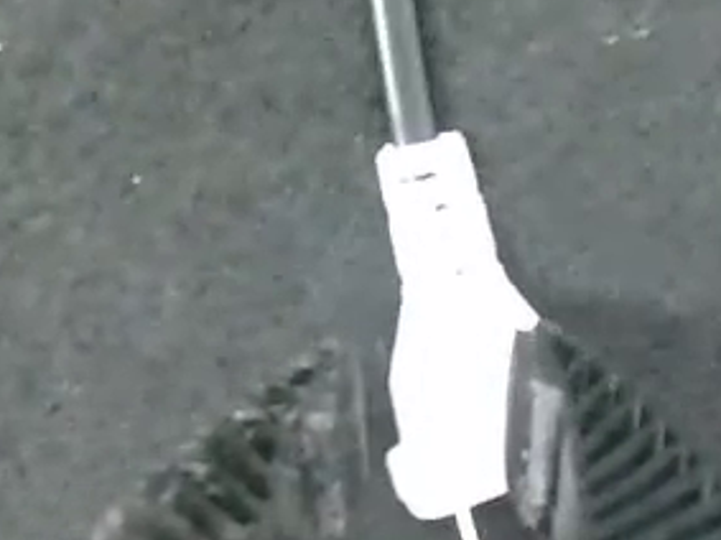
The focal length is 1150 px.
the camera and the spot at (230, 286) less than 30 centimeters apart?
Yes.
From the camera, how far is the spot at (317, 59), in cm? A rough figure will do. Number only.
12
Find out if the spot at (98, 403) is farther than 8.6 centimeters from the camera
Yes.
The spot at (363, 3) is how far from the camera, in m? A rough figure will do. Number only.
0.11
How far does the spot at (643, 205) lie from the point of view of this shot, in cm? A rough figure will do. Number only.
12
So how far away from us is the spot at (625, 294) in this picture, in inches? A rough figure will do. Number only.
5
